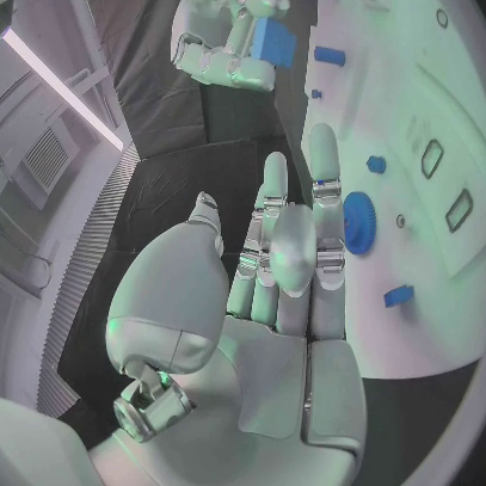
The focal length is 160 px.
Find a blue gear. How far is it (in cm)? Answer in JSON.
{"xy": [358, 208], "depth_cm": 14.0}
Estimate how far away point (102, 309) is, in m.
0.78
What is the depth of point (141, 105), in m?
1.04
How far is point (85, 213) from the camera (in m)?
1.38
